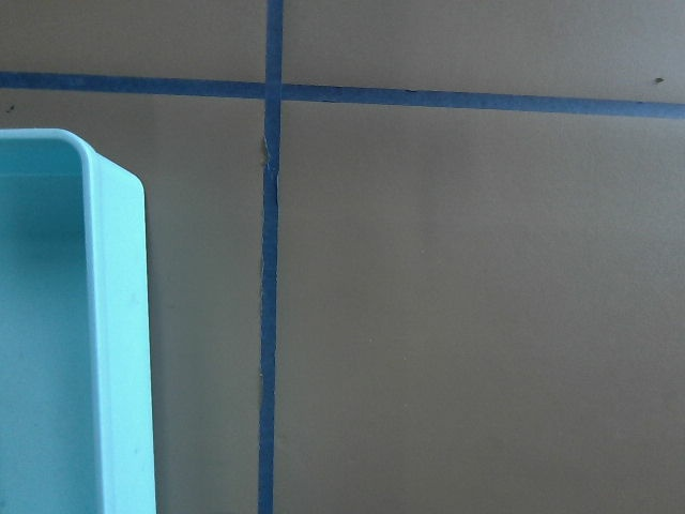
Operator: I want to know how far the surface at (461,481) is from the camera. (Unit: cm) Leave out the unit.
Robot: 34.5
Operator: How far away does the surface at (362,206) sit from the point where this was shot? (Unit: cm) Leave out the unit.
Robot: 32.6
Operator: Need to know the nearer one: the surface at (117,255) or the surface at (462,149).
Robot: surface at (117,255)
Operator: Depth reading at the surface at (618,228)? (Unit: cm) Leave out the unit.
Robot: 34.2
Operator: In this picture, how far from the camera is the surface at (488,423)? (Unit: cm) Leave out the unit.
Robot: 34.4
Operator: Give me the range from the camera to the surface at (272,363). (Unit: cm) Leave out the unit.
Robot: 32.9
